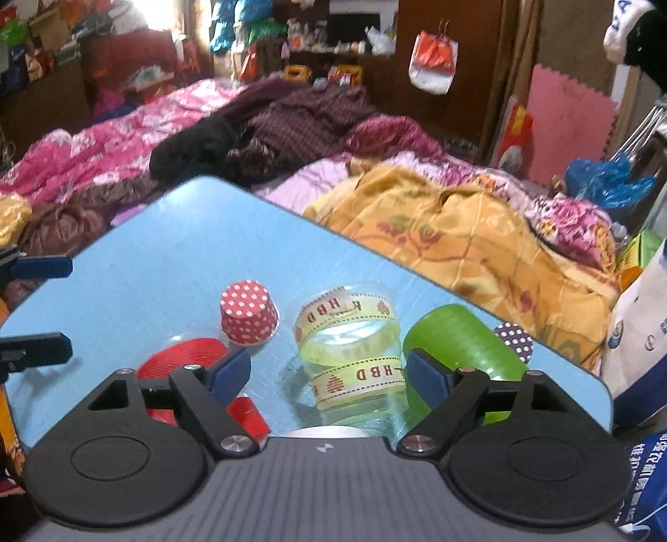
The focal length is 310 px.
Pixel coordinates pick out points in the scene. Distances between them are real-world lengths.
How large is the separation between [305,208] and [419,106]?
186.0cm

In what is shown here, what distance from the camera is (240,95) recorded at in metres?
1.096

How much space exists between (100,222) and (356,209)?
0.744 metres

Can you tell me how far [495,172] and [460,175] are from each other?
0.435 ft

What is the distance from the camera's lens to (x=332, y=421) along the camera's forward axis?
0.498ft

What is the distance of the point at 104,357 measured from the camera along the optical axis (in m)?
0.212

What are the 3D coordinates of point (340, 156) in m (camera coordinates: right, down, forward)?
(0.042, -0.447, 1.068)

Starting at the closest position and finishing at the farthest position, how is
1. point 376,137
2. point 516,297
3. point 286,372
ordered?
1. point 286,372
2. point 516,297
3. point 376,137

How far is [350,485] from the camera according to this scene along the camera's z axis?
0.151ft

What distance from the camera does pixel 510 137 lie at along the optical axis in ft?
6.142

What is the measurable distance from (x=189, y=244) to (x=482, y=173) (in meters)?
0.977

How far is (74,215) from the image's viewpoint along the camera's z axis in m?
0.667

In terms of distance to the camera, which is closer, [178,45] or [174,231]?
[174,231]

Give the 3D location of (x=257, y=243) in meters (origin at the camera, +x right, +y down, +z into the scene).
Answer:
(-0.073, -0.036, 0.310)

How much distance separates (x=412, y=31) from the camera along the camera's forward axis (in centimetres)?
171.2

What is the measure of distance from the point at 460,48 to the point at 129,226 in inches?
91.14

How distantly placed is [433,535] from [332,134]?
1240mm

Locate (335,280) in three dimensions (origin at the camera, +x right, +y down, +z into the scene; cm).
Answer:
(0.6, 0.1, 27.7)

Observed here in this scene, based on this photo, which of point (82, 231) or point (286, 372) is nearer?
point (286, 372)

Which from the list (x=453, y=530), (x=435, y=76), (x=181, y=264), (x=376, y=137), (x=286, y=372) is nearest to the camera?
(x=453, y=530)

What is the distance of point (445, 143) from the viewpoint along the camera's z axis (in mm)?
2089

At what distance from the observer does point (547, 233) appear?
766mm

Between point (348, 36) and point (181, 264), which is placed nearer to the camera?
point (181, 264)
